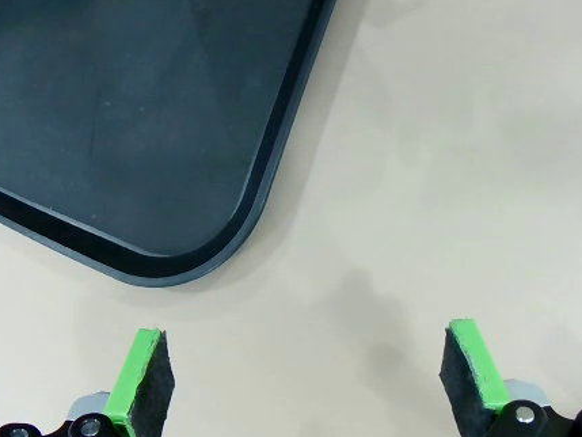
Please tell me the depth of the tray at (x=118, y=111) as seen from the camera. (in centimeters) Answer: 25.1
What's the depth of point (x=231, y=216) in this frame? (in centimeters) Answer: 23.6
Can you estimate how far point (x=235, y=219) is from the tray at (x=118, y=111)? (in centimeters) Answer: 9.0
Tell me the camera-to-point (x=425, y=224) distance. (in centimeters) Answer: 22.3
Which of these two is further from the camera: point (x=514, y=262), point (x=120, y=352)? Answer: point (x=120, y=352)
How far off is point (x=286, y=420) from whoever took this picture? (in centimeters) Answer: 23.0
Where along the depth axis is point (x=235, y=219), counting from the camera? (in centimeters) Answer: 23.3
